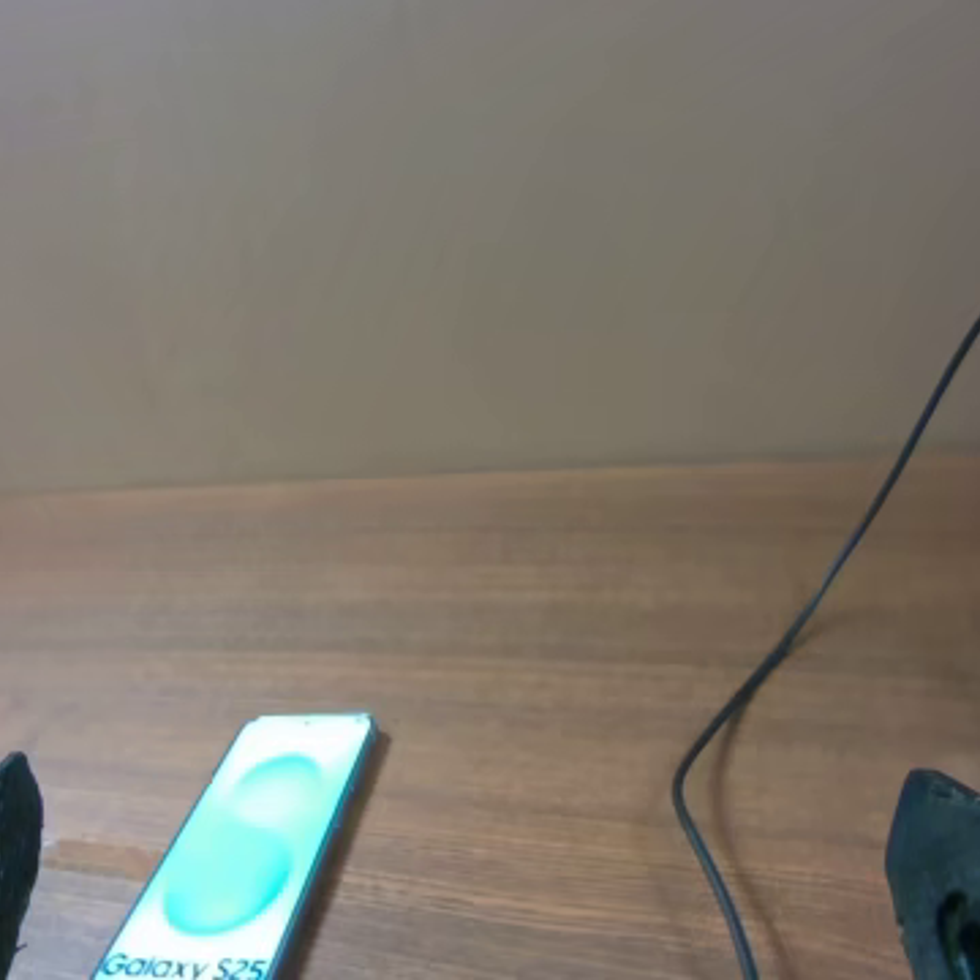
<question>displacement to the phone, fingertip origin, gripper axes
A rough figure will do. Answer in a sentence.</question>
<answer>To land the fingertips on the phone, translate the gripper 9 centimeters left, 20 centimeters down and 15 centimeters forward.</answer>
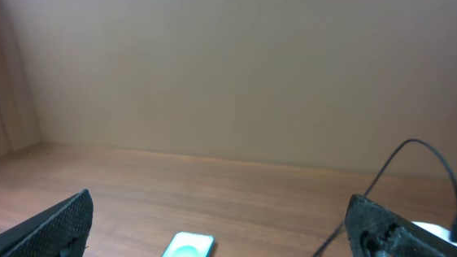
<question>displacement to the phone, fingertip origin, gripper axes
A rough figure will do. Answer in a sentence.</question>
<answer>To land the fingertips on the phone, translate the gripper 5 centimeters left, 29 centimeters down and 21 centimeters forward.</answer>
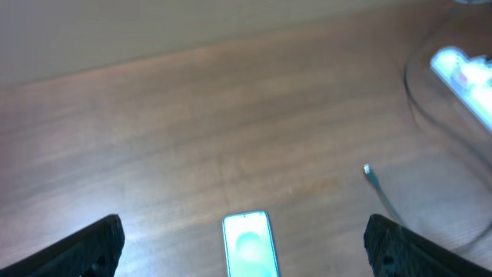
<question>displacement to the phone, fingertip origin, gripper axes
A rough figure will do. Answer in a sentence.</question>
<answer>To land the fingertips on the phone, translate the gripper 0 centimeters right, 23 centimeters down and 20 centimeters forward.</answer>
